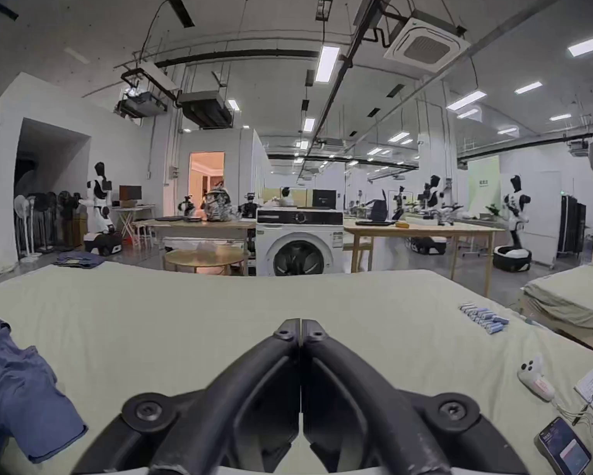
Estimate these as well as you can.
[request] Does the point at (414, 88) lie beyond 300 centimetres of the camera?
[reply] Yes.
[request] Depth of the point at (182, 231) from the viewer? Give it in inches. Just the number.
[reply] 59.1
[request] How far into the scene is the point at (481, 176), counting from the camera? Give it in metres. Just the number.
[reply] 3.698
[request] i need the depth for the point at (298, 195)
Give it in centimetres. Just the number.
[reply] 808.3
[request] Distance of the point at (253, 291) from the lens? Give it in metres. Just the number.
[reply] 0.804
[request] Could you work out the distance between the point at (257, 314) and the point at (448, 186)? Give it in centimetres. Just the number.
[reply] 700.4
